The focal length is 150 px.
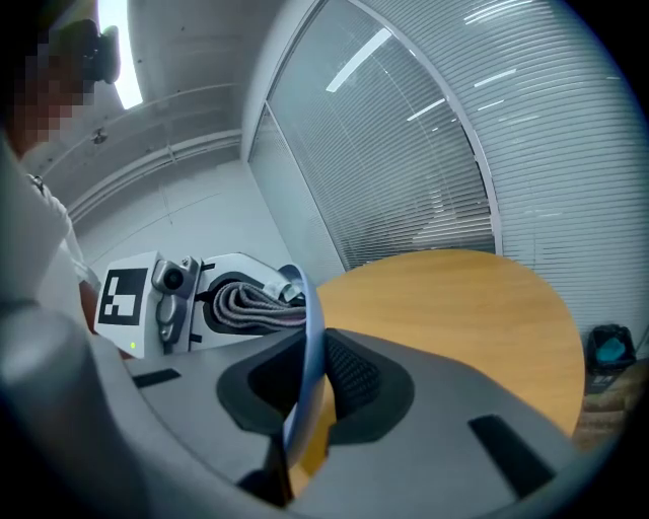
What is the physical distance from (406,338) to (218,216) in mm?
2524

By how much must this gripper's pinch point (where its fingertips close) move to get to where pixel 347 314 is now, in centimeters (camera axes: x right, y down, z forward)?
(8.7, 15.0, 40.1)

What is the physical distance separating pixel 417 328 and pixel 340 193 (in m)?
0.933

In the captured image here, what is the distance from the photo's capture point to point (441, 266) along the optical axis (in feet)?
1.656

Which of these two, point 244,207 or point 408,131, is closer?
point 408,131

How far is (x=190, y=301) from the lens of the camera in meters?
0.108

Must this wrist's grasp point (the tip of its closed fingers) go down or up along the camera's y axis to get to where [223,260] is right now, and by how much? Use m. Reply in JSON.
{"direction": "up", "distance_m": 0.049}

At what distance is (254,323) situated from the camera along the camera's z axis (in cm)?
10.0

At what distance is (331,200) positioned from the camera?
1.115m

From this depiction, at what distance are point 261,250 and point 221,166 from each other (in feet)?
5.026

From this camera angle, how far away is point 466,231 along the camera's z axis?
0.535 metres

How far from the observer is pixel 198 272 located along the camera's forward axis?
12.4cm

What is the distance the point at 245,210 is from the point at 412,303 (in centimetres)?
238.4

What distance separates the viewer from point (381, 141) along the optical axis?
0.629 metres

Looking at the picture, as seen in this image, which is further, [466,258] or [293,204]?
[293,204]

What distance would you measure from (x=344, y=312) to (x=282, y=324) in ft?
1.531

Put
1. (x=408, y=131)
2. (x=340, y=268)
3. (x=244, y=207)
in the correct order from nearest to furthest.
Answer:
(x=408, y=131) → (x=340, y=268) → (x=244, y=207)

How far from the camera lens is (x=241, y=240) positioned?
2.089 meters

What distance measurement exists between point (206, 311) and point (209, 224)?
2.433 m

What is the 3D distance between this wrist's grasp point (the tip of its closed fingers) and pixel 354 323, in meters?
0.387

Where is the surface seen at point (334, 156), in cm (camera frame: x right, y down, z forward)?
(6.4, -64.5, 89.0)

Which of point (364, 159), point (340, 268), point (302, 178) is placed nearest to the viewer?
point (364, 159)

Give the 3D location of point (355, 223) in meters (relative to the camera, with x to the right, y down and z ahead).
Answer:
(0.217, -0.228, 1.046)

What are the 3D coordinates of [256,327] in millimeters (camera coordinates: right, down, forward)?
(-51, 54, 103)

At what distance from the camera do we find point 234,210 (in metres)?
2.056

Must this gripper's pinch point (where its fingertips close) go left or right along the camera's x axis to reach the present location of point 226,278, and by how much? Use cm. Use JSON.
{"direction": "left", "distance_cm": 8.3}

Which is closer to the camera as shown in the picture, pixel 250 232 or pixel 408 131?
pixel 408 131
